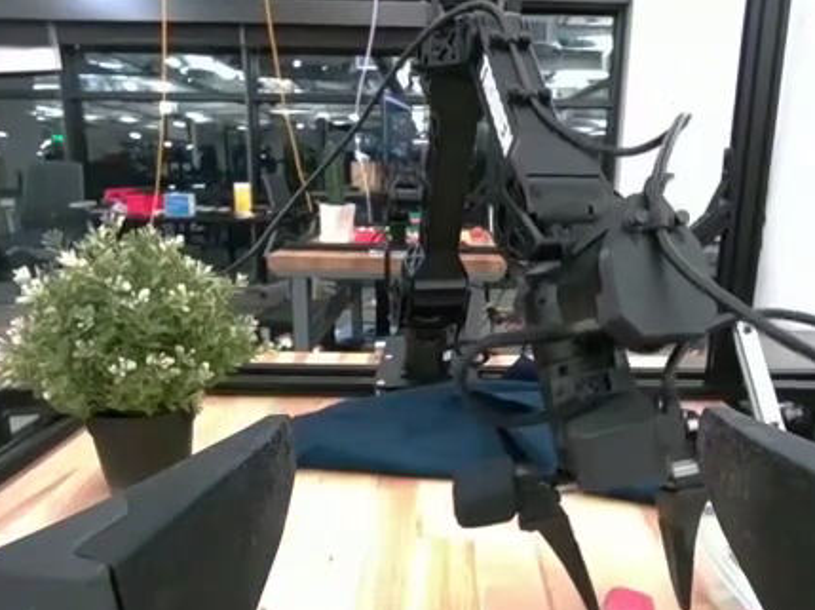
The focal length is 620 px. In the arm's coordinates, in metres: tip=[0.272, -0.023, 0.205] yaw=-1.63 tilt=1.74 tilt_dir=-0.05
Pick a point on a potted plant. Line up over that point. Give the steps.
Potted plant: at (130, 333)
Going straight down, the gripper lands: below the picture
Gap right in the picture: about -0.231 m
Gap up in the picture: about 0.323 m
Picture right, in the arm's axes = (cos(yaw), sin(yaw)) = (cos(-1.63), sin(-1.63)) = (-0.059, -0.998)
Picture up, in the arm's axes = (-sin(yaw), cos(yaw)) = (0.998, -0.059)
Move = gap right * picture right + gap up * picture up = -0.231 * (-0.059, -0.998) + 0.323 * (0.998, -0.059) = (0.336, 0.211) m
New position = tip + move = (0.272, -0.023) + (0.336, 0.211) = (0.608, 0.188) m
Distance to move = sqrt(0.336^2 + 0.211^2) = 0.397 m
Already lined up (within 0.02 m)? 0.397 >= 0.02, so no
